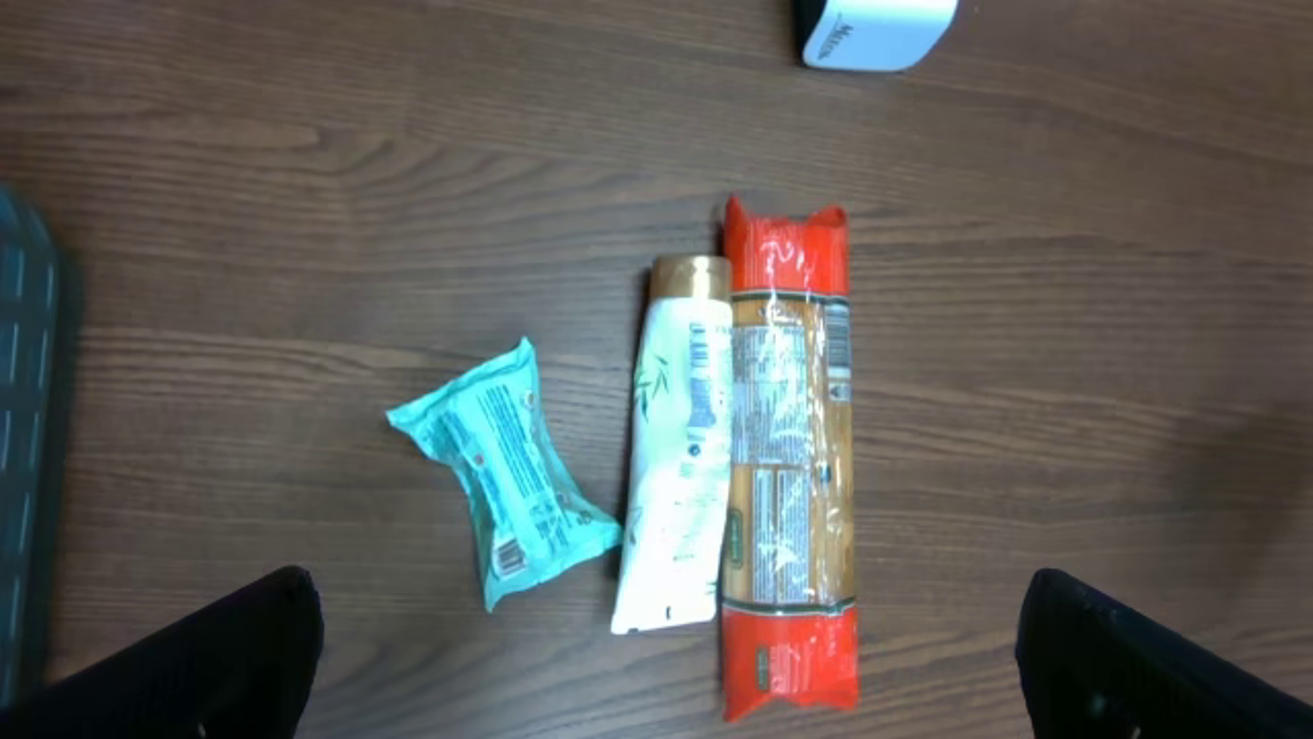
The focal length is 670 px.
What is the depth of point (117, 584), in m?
0.337
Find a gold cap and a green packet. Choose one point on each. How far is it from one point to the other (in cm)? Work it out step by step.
Gold cap: pixel (690, 276), depth ≈ 37.5 cm
Green packet: pixel (476, 423), depth ≈ 35.1 cm
Gap across the image ≈ 13.9 cm
Depth gap = 37.5 − 35.1 = 2.4 cm
Distance = √(gap across the image² + depth gap²) = √(13.9² + 2.4²) = 14.1 cm
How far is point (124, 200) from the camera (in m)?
0.353
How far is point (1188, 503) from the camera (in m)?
0.487
